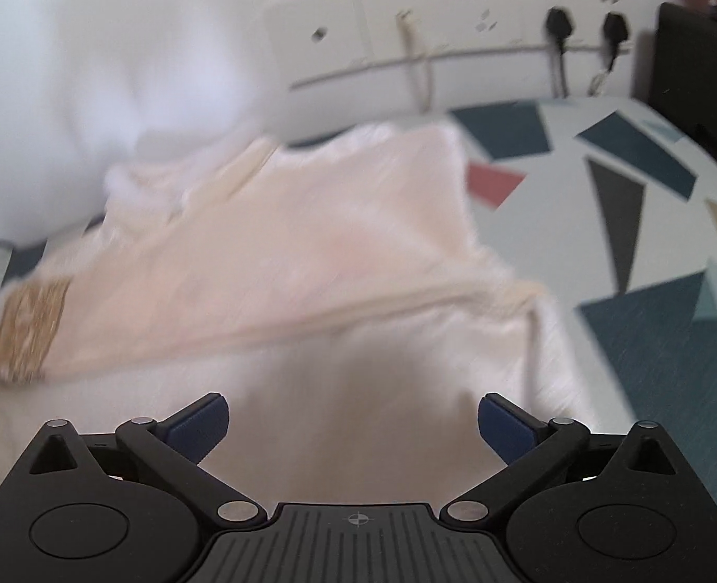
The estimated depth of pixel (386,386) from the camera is 0.193 m.
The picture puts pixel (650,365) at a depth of 0.170 m.
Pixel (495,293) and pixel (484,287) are 0.007 m apart.
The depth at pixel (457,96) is 0.386 m.
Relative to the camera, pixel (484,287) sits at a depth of 0.198 m.
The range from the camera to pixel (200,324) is 0.228 m.
